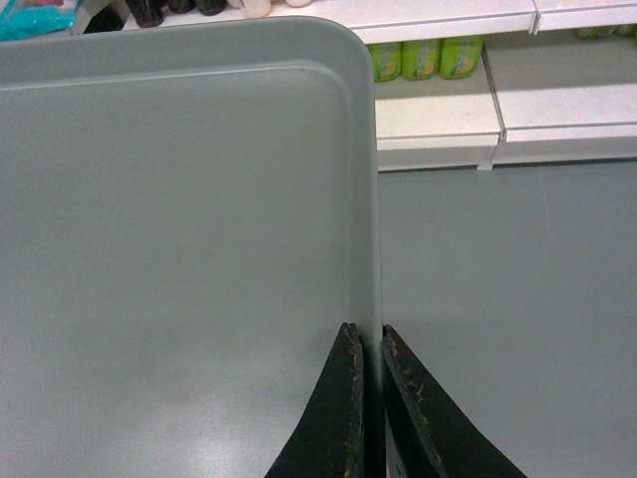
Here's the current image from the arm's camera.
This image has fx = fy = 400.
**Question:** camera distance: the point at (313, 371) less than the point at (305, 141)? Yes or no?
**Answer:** Yes

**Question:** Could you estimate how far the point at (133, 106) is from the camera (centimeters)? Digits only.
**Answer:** 15.6

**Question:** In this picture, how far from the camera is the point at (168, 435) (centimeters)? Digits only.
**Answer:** 9.9

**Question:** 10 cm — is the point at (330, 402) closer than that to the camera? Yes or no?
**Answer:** Yes

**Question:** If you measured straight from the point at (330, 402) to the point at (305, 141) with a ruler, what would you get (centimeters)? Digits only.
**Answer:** 9.5

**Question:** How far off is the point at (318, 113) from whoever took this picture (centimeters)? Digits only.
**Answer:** 14.5

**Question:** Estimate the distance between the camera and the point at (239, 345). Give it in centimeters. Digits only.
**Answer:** 10.8

